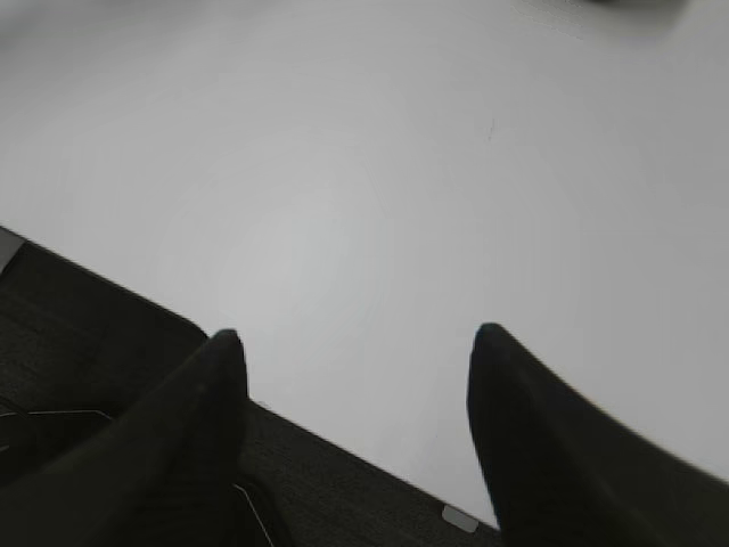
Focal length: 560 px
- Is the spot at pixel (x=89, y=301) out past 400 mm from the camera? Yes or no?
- Yes
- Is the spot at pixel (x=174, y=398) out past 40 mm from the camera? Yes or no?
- Yes
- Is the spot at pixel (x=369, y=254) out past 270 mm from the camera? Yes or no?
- Yes
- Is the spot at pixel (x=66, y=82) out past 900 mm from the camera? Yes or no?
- No
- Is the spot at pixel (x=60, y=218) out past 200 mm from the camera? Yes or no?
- Yes
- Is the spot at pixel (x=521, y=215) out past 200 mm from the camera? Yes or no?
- Yes
